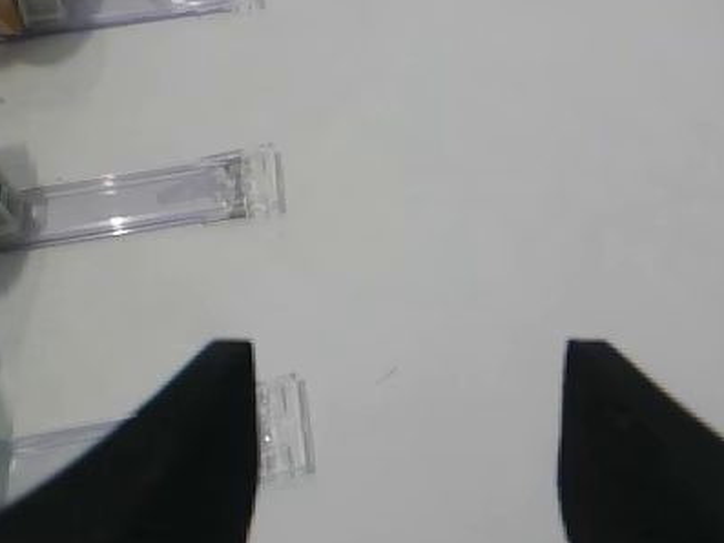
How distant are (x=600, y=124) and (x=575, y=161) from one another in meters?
0.027

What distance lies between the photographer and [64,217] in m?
0.419

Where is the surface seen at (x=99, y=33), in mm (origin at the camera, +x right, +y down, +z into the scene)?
(-144, -131, 492)

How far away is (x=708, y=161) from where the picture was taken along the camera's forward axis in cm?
40.6

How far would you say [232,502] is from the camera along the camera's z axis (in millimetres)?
111

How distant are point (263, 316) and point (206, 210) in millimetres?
66

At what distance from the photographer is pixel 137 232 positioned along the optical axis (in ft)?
1.349

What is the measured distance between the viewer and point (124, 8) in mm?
502

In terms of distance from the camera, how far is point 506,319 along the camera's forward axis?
36.9cm

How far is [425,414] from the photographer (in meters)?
0.348

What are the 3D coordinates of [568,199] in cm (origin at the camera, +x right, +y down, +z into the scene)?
(9.4, -3.3, 40.0)

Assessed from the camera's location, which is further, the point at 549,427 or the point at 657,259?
the point at 657,259

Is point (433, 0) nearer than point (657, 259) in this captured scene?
No

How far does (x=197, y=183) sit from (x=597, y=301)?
0.192 metres

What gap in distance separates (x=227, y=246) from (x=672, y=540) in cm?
33.6

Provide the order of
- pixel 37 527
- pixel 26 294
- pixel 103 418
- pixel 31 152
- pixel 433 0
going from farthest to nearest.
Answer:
pixel 433 0
pixel 31 152
pixel 26 294
pixel 103 418
pixel 37 527

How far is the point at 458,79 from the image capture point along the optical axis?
44.8cm

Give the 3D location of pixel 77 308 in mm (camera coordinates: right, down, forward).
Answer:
(-121, 15, 390)

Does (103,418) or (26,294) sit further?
(26,294)

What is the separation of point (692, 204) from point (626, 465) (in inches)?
12.88

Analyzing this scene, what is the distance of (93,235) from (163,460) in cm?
34.1

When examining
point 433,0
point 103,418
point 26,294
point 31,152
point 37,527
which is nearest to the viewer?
point 37,527

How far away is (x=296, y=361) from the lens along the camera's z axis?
36.6cm
